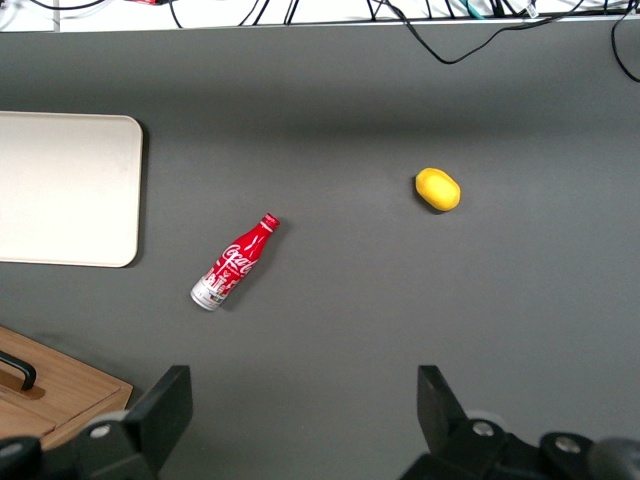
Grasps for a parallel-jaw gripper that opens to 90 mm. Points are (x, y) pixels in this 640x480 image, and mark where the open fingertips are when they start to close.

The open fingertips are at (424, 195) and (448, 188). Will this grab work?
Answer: No

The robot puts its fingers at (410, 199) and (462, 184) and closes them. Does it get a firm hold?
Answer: Yes

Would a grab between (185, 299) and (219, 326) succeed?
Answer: No

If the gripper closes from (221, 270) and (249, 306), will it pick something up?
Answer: No

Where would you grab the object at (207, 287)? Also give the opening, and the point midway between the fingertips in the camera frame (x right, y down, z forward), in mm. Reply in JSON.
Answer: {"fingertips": [[224, 246], [255, 273]], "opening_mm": 71, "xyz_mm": [-145, 33, 659]}

